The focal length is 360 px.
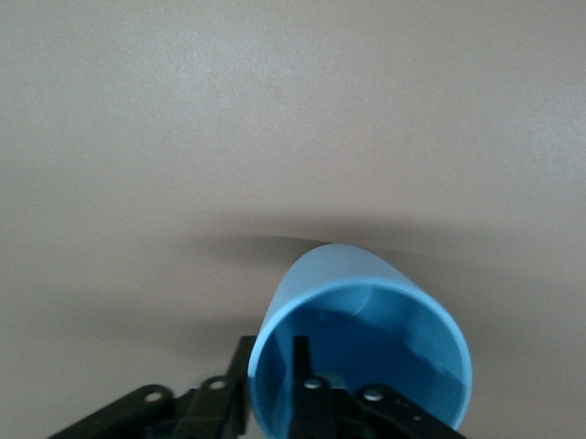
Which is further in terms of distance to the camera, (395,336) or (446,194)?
(446,194)

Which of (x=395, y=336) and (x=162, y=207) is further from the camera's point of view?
(x=162, y=207)

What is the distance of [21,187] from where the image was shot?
21.0 cm

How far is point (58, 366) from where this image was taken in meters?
0.235

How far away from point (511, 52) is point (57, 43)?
0.251 metres

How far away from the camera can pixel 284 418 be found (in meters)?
0.142

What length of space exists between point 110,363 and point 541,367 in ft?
0.949

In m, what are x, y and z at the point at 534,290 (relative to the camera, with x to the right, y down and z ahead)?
(0.153, 0.043, 0.226)

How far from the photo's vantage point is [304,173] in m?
0.209

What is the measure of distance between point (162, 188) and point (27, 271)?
104 mm

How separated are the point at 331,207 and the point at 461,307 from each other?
0.353 ft

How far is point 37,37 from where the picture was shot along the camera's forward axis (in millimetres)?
193

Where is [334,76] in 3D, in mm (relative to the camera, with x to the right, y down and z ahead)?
(22, -82, 198)

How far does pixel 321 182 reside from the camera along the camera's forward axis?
21.1 cm

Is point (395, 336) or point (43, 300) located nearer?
point (395, 336)

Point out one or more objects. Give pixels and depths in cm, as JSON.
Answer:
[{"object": "blue cup", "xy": [361, 343], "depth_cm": 20.2}]

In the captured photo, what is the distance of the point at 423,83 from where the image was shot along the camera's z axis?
7.83 inches

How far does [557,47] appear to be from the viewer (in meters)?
0.195
